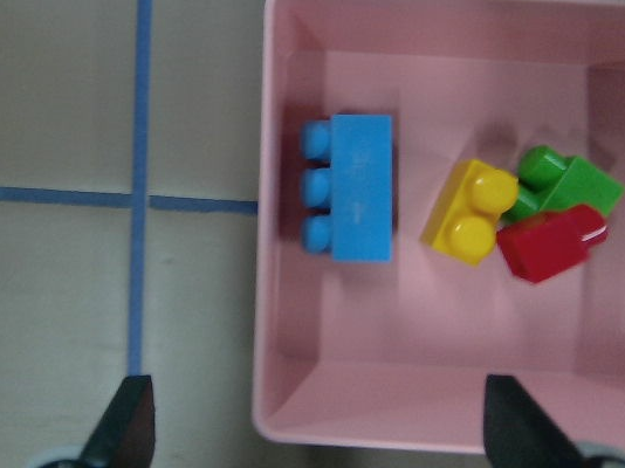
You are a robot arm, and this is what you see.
For alignment with the blue block at x=354, y=187, is a rightward move of the end effector required? True or false?
True

How far left/right, up/down and in/out from the fingertips is the yellow block at x=479, y=192? Use centimeters.
Right: 10.7 cm / up: 3.6 cm / forward: 17.7 cm

Which way should you move, and how far in each direction, so you point directly at the red block at x=541, y=246? Use centimeters.
Right: 13.8 cm / up: 0.7 cm

What is the projected distance from the fingertips to the blue block at x=354, y=187 along the approach direction? Use centimeters.
Around 19.5 cm

Along the line the hand is pointing, how far ahead of the fingertips does the red block at x=541, y=246 lie? Use centimeters.
Around 15.9 cm

